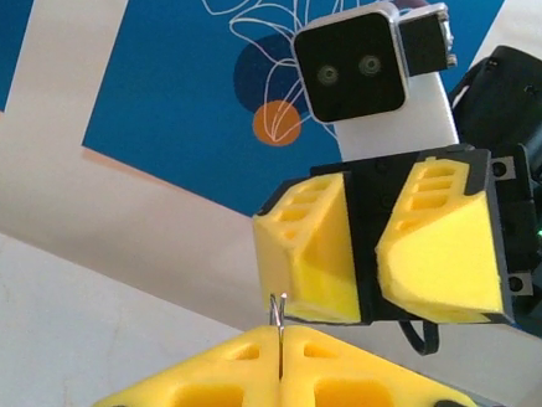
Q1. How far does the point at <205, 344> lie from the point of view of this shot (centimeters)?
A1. The depth is 60.3 centimeters.

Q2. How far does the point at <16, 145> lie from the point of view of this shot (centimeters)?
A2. The depth is 65.8 centimeters.

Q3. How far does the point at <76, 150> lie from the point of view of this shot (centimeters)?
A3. The depth is 65.5 centimeters.

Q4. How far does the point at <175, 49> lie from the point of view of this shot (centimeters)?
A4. The depth is 60.2 centimeters.

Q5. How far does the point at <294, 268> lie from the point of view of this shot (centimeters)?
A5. The depth is 13.9 centimeters.

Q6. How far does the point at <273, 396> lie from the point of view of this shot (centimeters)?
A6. The depth is 6.8 centimeters.

